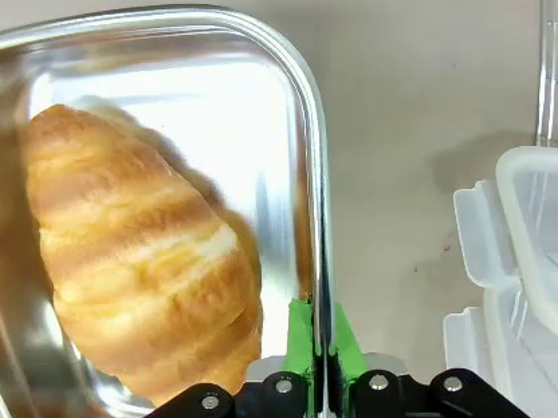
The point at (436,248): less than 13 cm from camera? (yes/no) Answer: no
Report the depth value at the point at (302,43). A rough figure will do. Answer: 29 cm
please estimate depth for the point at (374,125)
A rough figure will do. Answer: 29 cm
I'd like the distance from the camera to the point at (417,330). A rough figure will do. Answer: 33 cm
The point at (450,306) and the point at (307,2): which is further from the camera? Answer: the point at (450,306)
